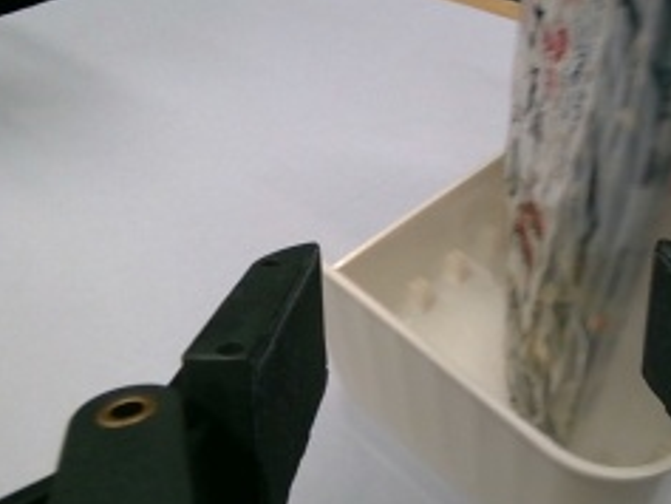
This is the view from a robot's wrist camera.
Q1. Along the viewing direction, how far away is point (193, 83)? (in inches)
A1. 19.2 inches.

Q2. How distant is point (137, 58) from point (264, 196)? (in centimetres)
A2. 23.3 centimetres.

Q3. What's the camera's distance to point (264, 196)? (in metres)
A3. 0.373 metres.

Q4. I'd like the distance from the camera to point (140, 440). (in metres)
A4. 0.065 metres.

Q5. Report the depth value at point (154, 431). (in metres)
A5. 0.066 metres.

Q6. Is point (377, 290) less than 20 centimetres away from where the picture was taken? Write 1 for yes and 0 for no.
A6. 0

